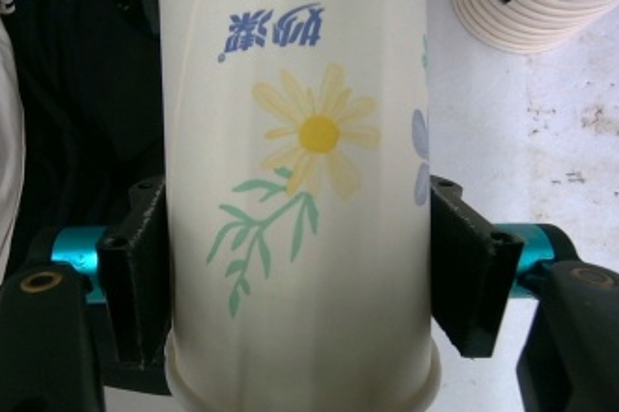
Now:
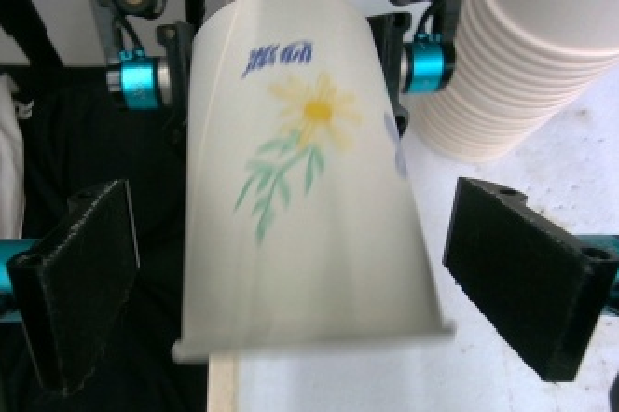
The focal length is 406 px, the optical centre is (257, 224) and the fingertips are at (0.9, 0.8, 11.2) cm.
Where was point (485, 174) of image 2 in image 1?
[539, 66]
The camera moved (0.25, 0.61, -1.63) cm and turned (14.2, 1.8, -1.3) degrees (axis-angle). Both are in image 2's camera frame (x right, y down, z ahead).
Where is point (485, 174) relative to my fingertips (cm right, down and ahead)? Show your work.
Match in image 1: (539, 66)
Lens distortion: small
With the camera's turn undone = (539, 66) rotated by (-14.2, -1.8, 1.3) degrees = (507, 181)
Shift in x = 507 - 485 = 22 px
Pixels from centre = 507 - 257 = 250 px
Depth = (focal length × move right - pixels from centre × move ahead) / shift = (406 × 0.25 - 250 × (-1.63)) / 22 = (101.5 - (-407.5)) / 22 = 509 / 22 = 23.1 cm
Right of the camera ≈ 13.1 cm
Down from the camera ≈ -2.9 cm
From the fingertips = (right, down, depth) - fingertips = (13.1, -2.9, 23.1) - (0.9, 0.8, 11.2) = (12.2, -3.7, 11.9) cm
Between the fingers? no
